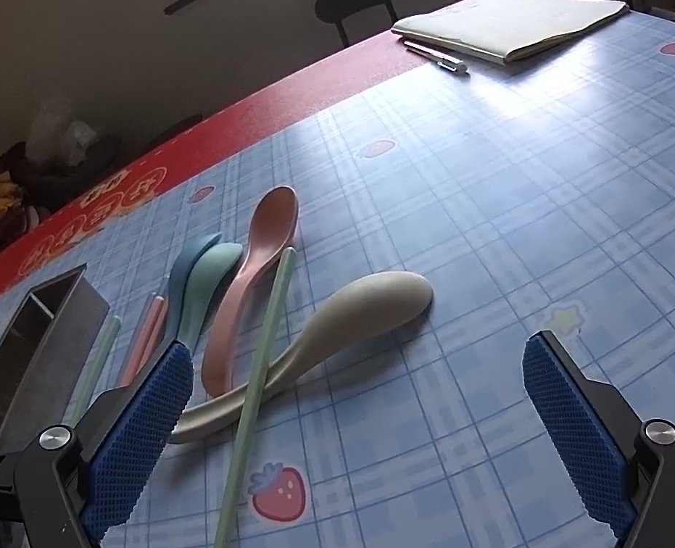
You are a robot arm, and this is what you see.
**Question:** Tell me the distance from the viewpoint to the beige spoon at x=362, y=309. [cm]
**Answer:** 19.7 cm.

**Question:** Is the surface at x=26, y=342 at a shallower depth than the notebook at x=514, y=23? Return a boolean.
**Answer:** True

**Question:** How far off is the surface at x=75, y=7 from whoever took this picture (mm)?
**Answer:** 995 mm.

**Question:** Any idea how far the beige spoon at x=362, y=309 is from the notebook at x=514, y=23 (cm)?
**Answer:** 37.4 cm.

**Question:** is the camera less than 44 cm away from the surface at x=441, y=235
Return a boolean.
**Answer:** True

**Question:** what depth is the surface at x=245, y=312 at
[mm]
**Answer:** 256 mm.

